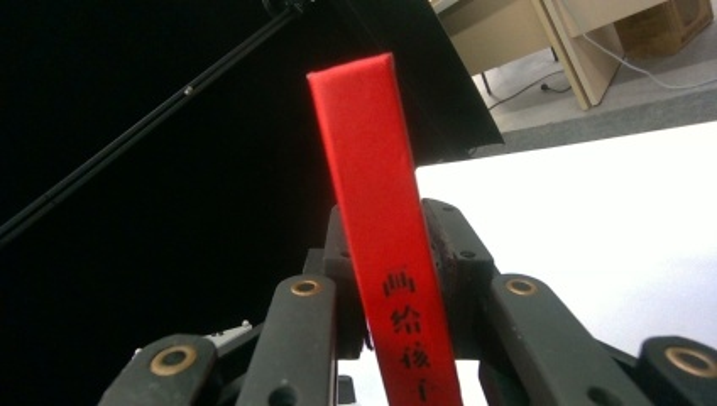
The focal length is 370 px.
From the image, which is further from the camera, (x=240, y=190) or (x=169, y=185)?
(x=240, y=190)

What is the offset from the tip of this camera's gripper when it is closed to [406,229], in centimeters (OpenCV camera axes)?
(0.0, -0.2, -4.4)

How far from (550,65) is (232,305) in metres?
2.041

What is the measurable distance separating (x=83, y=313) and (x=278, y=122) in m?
0.805

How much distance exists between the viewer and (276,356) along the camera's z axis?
5.5 cm

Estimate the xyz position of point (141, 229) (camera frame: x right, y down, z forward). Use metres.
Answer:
(-0.633, 0.076, 1.067)

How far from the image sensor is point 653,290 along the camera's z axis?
0.256 metres

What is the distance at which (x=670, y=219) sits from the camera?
11.22 inches

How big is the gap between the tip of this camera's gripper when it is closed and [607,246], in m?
0.277

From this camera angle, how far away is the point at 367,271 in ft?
0.228

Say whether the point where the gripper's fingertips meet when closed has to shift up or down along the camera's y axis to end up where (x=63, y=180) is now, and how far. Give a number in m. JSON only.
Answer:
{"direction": "up", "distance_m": 0.068}

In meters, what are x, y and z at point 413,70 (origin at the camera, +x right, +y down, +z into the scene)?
(0.215, -0.515, 1.423)

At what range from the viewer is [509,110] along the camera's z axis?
1.974 m

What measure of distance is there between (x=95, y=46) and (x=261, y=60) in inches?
18.55

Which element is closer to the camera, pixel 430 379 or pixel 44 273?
pixel 430 379

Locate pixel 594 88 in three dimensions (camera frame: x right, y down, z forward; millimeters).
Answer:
(972, -470, 1500)

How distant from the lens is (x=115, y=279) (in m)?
1.037

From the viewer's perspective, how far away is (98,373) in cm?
102.0

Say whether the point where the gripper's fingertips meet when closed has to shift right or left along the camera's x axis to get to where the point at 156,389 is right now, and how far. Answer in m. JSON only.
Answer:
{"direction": "left", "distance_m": 0.037}

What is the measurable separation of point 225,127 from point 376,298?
1.229 metres

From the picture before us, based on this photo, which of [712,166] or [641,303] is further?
[712,166]

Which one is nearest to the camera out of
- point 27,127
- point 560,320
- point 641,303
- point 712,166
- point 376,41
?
point 560,320

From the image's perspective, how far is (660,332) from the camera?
0.773 ft

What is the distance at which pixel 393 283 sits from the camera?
0.070 m

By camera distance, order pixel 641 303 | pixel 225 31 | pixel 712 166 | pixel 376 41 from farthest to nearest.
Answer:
pixel 376 41
pixel 225 31
pixel 712 166
pixel 641 303

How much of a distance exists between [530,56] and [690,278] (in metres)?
2.428

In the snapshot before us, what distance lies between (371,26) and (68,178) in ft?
3.578
